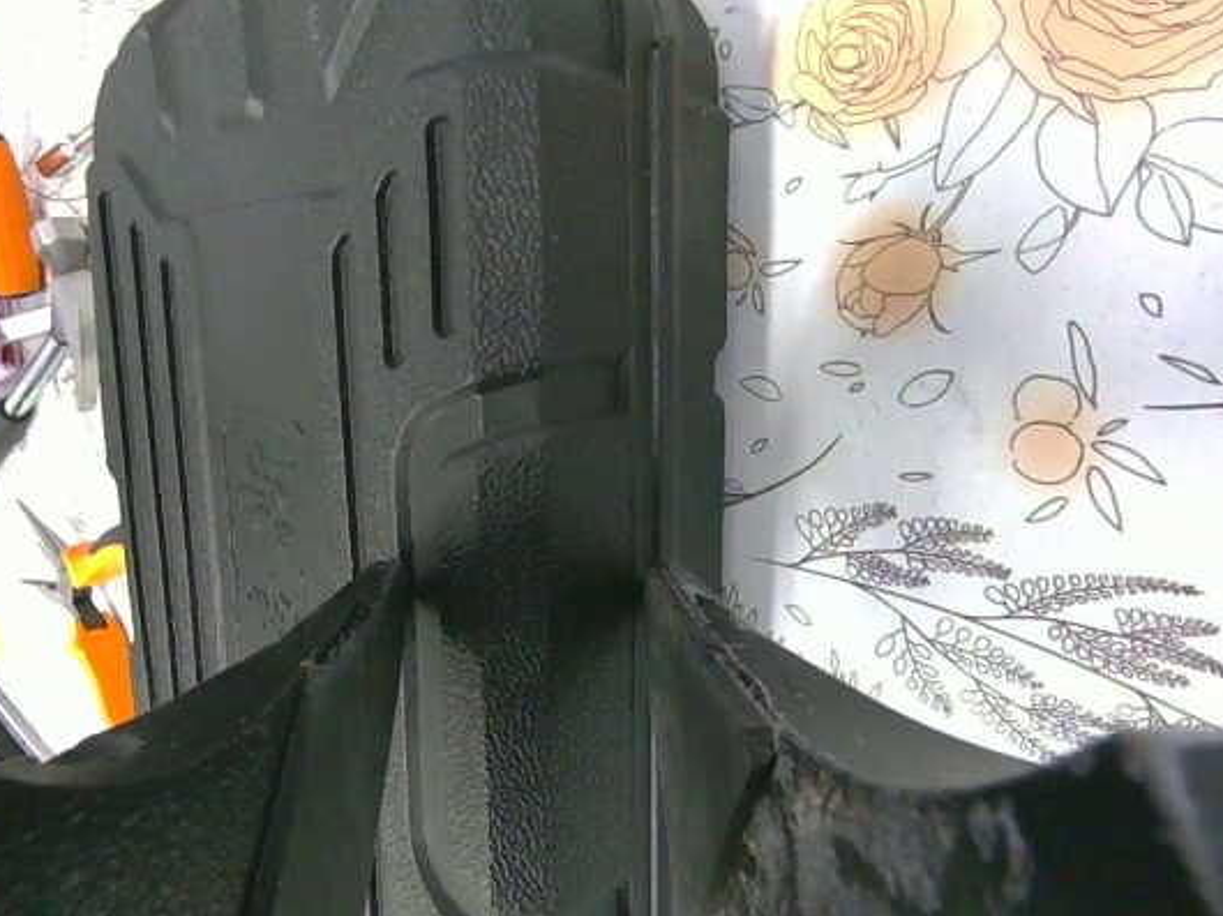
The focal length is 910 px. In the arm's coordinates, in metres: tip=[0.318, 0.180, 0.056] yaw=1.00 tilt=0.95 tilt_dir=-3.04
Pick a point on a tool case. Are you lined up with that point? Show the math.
Tool case: at (411, 167)
Where the gripper would land if lowered straight down: (525, 579)
Gap right in the picture ≈ -0.010 m
Gap up in the picture ≈ 0.065 m
Picture right, in the arm's axes = (cos(yaw), sin(yaw)) = (cos(1.00), sin(1.00)) = (0.540, 0.841)
Picture up, in the arm's axes = (-sin(yaw), cos(yaw)) = (-0.841, 0.540)
Move = gap right · picture right + gap up · picture up = -0.010 · (0.540, 0.841) + 0.065 · (-0.841, 0.540) = (-0.060, 0.027) m
Goal = tip + move = (0.318, 0.180) + (-0.060, 0.027) = (0.258, 0.207) m
Distance to move = √((-0.060)² + 0.027²) = 0.066 m
Lined up (within 0.02 m)? 0.066 ≥ 0.02, so no
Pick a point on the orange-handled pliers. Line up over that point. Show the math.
Orange-handled pliers: at (93, 561)
Where the gripper would land if lowered straight down: (525, 579)
Gap right in the picture ≈ -0.262 m
Gap up in the picture ≈ -0.054 m
Picture right, in the arm's axes = (cos(yaw), sin(yaw)) = (cos(1.00), sin(1.00)) = (0.540, 0.841)
Picture up, in the arm's axes = (-sin(yaw), cos(yaw)) = (-0.841, 0.540)
Move = gap right · picture right + gap up · picture up = -0.262 · (0.540, 0.841) + (-0.054) · (-0.841, 0.540) = (-0.096, -0.250) m
Goal = tip + move = (0.318, 0.180) + (-0.096, -0.250) = (0.222, -0.070) m
Distance to move = √((-0.096)² + (-0.250)²) = 0.268 m
Lined up already (within 0.02 m)? 0.268 ≥ 0.02, so no
